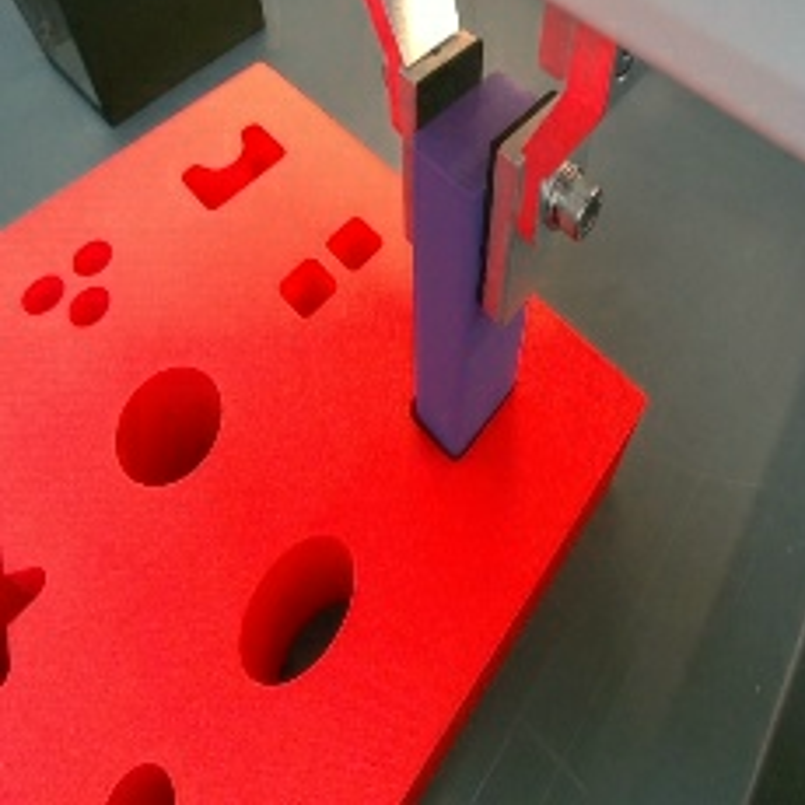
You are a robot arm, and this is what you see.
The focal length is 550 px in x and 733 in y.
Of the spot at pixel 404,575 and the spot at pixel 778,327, the spot at pixel 404,575 is higher.
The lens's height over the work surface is 21.6 centimetres.
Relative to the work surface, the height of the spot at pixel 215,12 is 2.4 centimetres.
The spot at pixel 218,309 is 5.1 centimetres above the work surface.
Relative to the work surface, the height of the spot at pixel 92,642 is 5.1 centimetres.
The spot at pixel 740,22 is 18.4 centimetres above the work surface.
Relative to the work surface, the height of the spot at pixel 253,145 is 4.4 centimetres.
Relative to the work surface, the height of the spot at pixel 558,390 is 5.0 centimetres.
